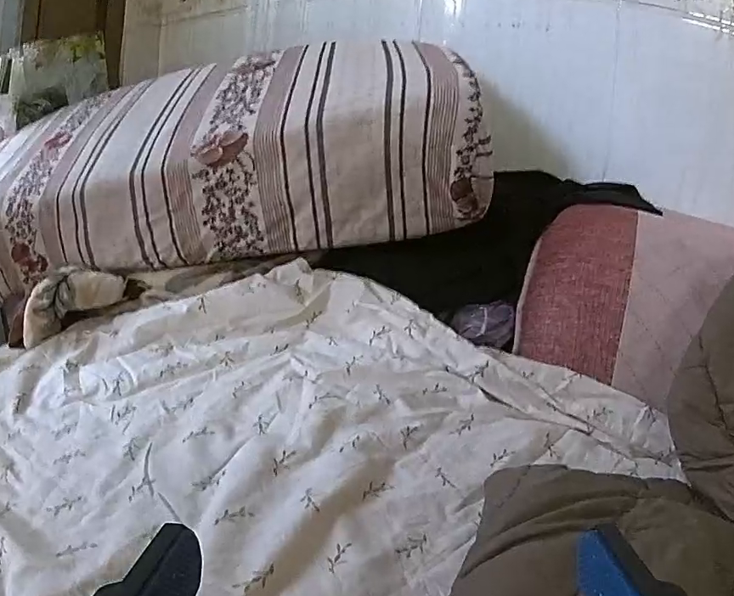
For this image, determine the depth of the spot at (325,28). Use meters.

0.823 m

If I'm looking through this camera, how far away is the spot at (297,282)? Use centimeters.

56.5 cm

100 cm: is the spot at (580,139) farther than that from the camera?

No

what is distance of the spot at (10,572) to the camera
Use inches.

8.9 in

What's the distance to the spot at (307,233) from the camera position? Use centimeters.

55.3 cm

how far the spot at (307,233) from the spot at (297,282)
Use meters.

0.055 m

